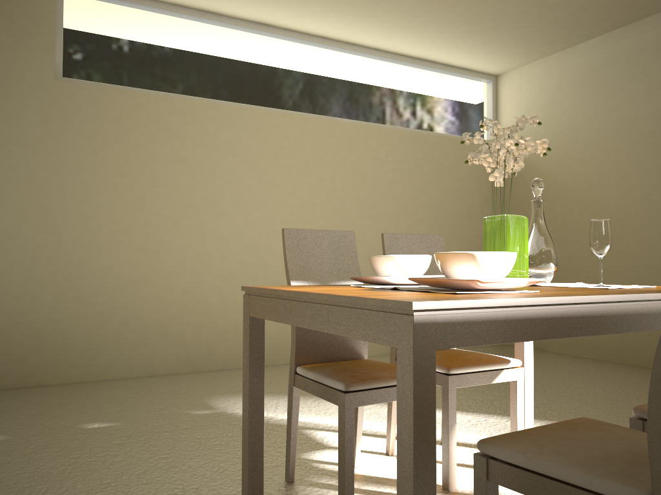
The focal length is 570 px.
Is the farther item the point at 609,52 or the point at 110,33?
the point at 609,52

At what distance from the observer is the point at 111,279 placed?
430cm

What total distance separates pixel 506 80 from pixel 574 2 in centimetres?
168

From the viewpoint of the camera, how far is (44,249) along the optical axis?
408 centimetres

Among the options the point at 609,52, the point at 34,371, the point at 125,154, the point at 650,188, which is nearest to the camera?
the point at 34,371

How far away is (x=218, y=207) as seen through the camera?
471 centimetres

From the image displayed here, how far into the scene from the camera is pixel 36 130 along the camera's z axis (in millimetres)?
4075

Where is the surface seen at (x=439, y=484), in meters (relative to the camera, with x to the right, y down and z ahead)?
(0.43, 0.94, 2.26)

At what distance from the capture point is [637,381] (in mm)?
4309

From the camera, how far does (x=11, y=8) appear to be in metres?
4.02

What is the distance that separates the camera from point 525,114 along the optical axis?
6040mm

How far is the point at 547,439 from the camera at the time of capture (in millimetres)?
1253

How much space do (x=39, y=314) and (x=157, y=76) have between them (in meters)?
2.05

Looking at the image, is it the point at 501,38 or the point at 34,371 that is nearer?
the point at 34,371

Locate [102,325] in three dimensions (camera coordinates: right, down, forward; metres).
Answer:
(-1.69, 0.58, 4.26)

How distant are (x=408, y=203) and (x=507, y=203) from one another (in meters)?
1.29

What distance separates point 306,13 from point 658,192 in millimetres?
3308

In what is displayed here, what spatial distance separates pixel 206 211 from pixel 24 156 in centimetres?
136

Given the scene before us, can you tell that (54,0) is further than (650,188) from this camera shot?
No

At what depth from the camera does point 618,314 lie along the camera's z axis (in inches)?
59.0

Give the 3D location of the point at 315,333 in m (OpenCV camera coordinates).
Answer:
(-0.06, 0.34, 2.28)

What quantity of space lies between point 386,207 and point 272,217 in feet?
3.95

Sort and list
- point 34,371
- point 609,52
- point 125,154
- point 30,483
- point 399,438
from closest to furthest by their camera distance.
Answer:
point 399,438, point 30,483, point 34,371, point 125,154, point 609,52
